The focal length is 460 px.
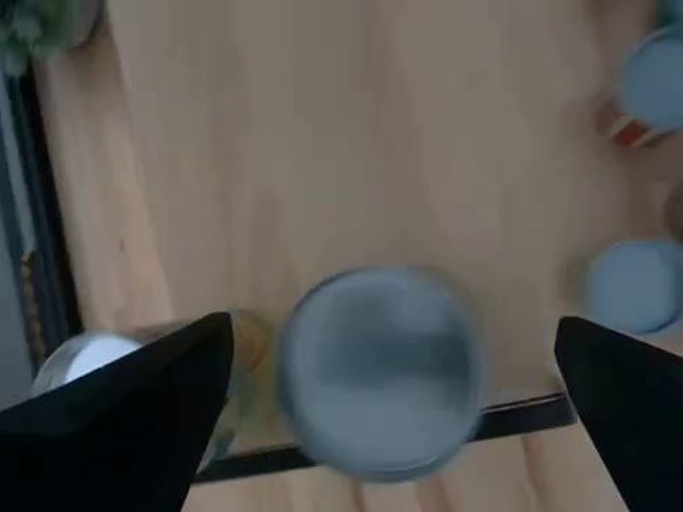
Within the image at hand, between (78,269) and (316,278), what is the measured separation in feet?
1.113

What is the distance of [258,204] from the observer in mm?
260

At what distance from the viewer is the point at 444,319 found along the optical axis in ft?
0.452

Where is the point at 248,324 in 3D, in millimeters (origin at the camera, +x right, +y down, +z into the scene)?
(-46, 34, 232)

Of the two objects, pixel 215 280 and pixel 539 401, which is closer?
pixel 539 401

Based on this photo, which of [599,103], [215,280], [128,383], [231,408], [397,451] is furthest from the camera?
[599,103]

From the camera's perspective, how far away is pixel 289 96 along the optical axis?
259mm

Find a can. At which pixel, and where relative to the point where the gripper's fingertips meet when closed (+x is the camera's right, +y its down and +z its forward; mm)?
(383, 369), offset (-3, 15, 34)

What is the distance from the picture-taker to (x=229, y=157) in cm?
26.6

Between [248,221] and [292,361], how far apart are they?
12.9 centimetres

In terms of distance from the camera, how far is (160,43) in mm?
282

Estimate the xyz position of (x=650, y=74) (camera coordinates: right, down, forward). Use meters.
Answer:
(0.202, -0.119, 0.289)

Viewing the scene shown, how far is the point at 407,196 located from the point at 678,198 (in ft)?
0.718

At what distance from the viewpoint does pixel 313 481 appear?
0.398 metres

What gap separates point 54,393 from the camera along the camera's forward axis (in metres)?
0.067

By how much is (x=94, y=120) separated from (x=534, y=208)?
0.429m

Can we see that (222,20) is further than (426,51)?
No

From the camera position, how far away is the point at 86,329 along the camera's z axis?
0.469m
